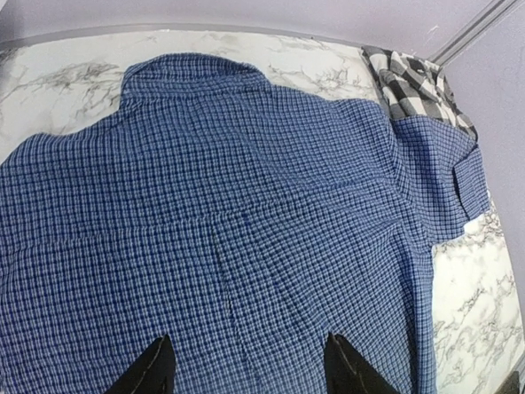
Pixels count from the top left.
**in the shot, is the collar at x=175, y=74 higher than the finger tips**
Yes.

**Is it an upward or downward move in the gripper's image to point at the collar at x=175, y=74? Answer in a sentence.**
Shift up, then it points at the collar at x=175, y=74.

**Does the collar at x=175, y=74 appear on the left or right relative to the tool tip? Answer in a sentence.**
I'd say left.

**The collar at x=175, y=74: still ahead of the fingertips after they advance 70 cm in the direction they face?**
No.

